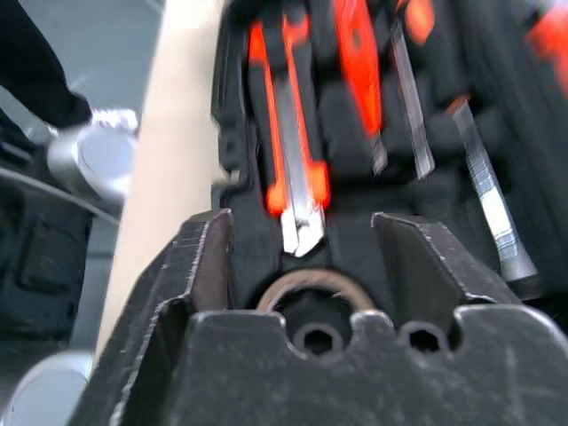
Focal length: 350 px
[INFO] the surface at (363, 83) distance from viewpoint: 19.5 cm
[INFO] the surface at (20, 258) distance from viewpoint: 37.3 cm
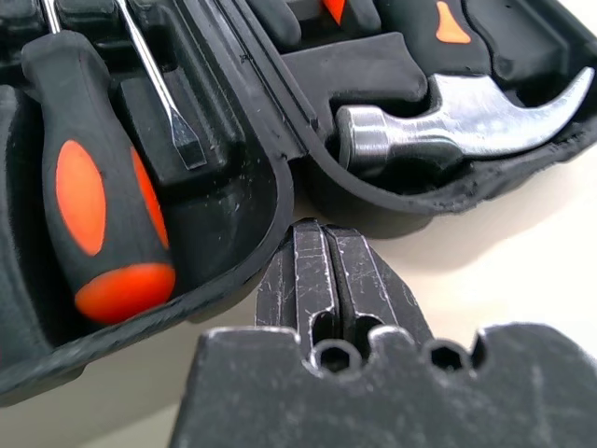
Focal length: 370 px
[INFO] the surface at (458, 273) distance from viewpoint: 13.0 cm
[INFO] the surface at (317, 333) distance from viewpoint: 6.3 cm
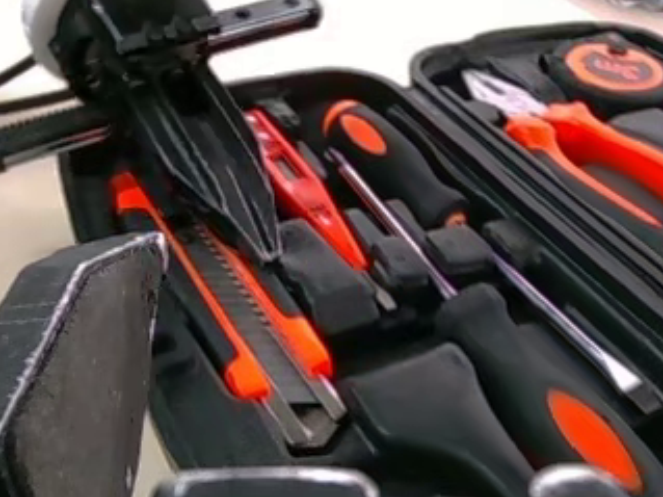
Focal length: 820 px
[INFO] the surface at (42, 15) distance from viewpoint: 27.1 cm
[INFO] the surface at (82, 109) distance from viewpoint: 28.1 cm
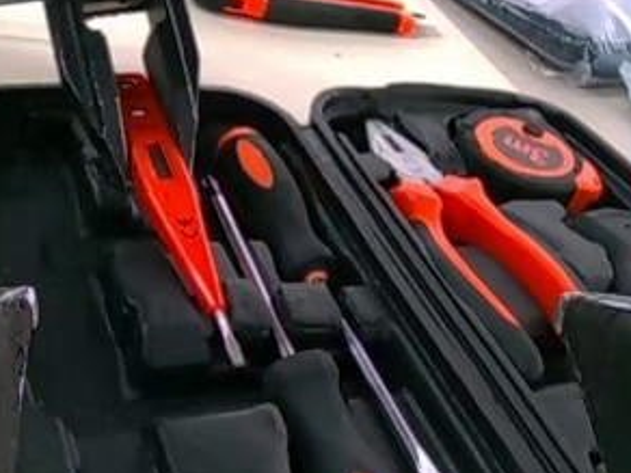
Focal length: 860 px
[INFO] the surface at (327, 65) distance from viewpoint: 49.1 cm
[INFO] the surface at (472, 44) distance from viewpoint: 56.9 cm
